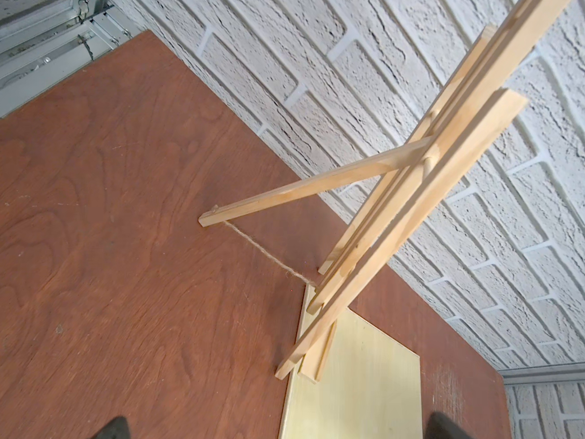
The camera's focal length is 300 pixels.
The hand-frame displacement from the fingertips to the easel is 110 mm right, 38 mm up and 172 mm forward.
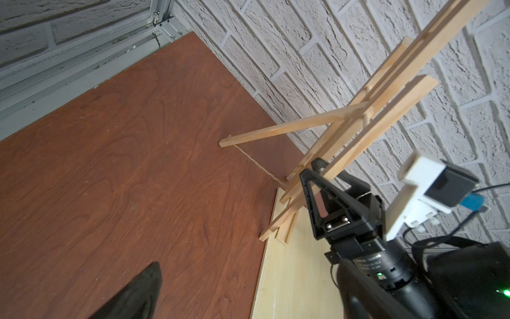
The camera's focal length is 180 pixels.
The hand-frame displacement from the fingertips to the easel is 172 mm right, 115 mm up and 132 mm forward.
